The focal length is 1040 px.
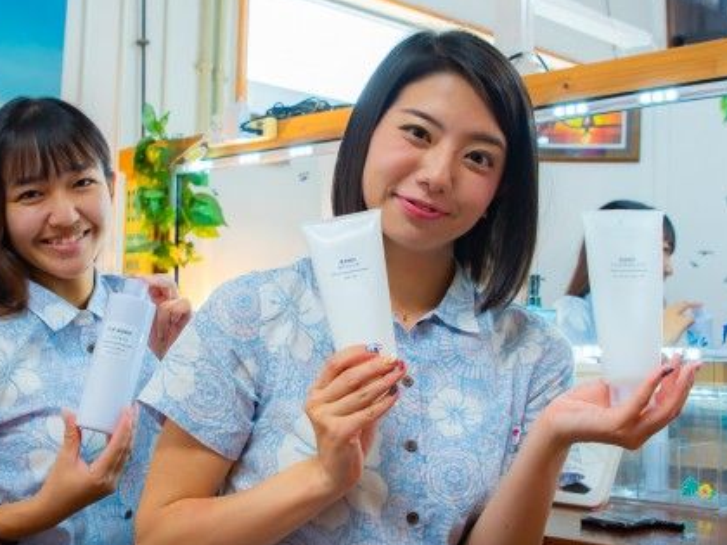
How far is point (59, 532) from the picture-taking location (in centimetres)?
132

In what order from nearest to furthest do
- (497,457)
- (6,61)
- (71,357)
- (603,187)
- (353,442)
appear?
(353,442) → (497,457) → (71,357) → (603,187) → (6,61)

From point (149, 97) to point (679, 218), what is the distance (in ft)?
5.66

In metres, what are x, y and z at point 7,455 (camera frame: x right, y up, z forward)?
(-0.46, -0.24, 1.33)

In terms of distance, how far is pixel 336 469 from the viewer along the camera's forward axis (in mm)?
945

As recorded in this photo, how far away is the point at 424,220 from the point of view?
1.11 metres

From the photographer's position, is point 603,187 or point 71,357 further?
point 603,187

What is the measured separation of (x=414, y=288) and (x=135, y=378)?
0.35 m

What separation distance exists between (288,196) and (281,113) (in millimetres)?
215

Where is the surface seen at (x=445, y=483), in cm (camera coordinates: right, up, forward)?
(8, -22, 108)

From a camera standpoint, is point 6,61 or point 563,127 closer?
point 563,127

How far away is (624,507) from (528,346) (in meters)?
0.50

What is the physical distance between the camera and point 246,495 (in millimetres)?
984

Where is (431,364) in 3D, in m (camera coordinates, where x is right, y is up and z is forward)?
(0.07, -0.10, 1.13)

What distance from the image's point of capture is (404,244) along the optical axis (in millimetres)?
1135

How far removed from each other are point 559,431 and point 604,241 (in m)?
0.20

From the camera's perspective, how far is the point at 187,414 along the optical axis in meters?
1.04

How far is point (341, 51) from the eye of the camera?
12.3 ft

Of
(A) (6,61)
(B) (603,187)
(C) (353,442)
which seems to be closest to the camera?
(C) (353,442)

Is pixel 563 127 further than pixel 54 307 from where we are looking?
Yes

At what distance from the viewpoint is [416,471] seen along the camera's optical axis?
1.08 m

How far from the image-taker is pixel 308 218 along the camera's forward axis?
2.57 m

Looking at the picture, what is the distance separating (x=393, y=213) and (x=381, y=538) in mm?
336
